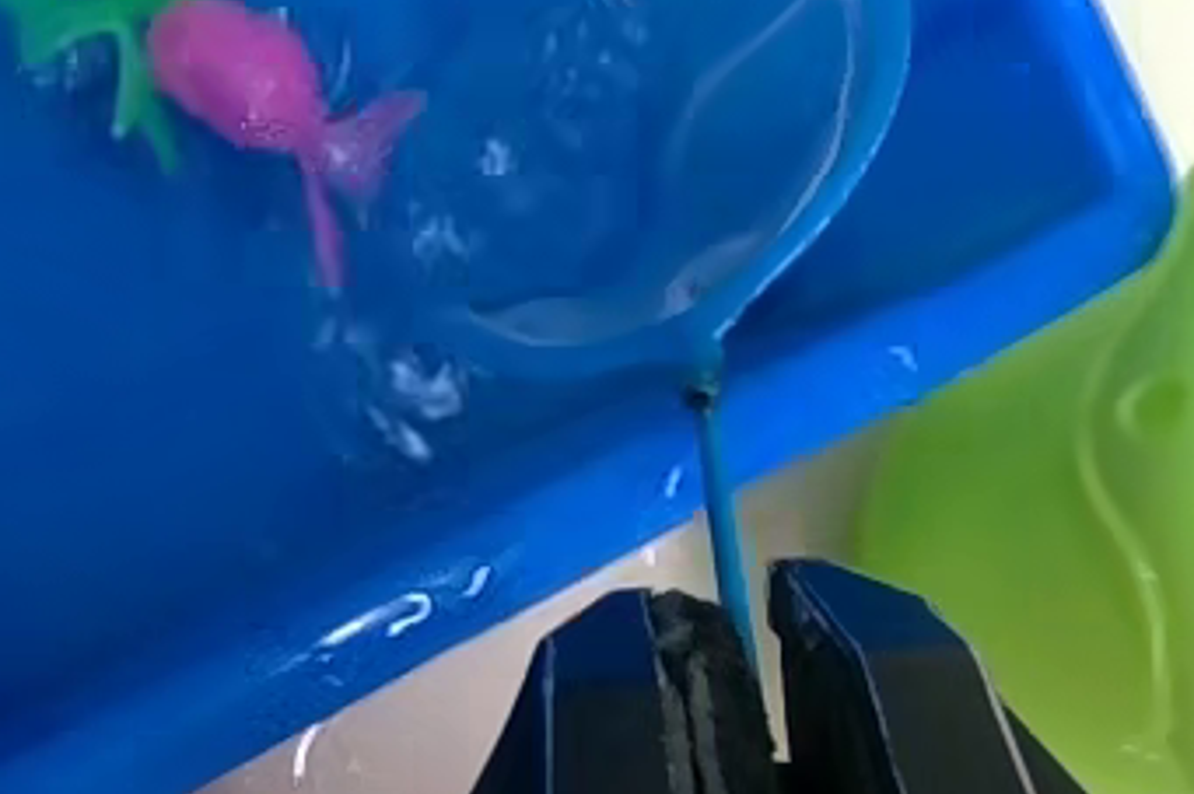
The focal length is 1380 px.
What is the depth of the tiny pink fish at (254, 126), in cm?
17.2
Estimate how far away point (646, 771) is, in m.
0.069
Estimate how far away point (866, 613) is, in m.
0.080
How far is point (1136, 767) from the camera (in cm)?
17.9
